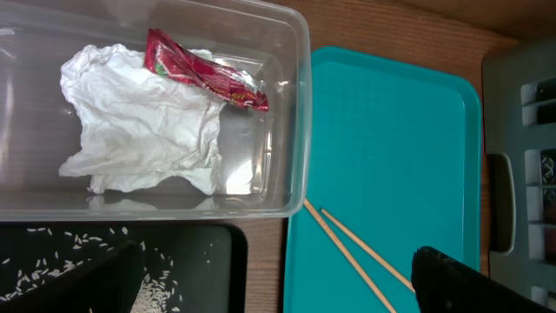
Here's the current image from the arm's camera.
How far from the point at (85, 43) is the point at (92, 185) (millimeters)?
About 148 mm apart.
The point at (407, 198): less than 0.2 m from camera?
Nope
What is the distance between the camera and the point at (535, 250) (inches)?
The point at (535, 250) sits about 15 in away.
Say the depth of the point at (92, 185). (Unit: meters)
It's 0.27 m away.
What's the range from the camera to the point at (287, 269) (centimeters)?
About 33 cm from the camera.
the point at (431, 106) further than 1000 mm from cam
Nope
